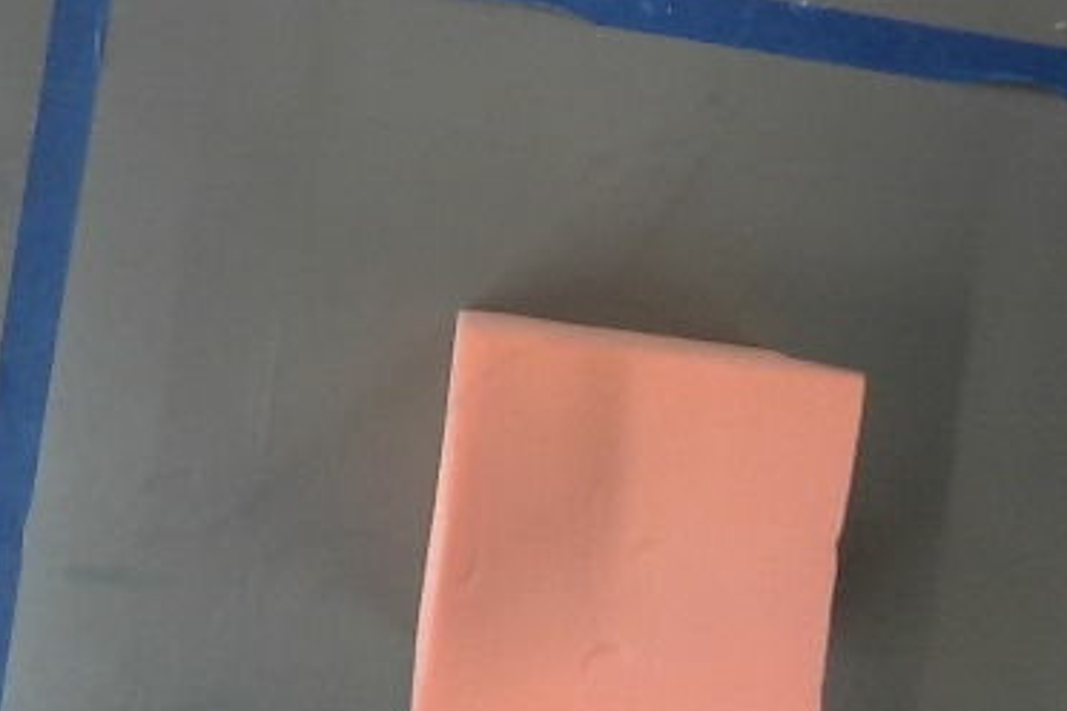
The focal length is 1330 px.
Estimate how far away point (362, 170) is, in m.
0.24
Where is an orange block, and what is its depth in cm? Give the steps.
Location: (632, 563)
Endpoints: (432, 537), (831, 588)
Apparent span = √((831 - 432)² + (588 - 537)²) = 402 px
True span ≈ 5.6 cm
Distance from the camera = focal length · true span / apparent span = 1330 · 5.6 / 402 = 18.5 cm
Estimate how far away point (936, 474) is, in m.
0.24
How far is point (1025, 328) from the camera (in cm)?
24.3
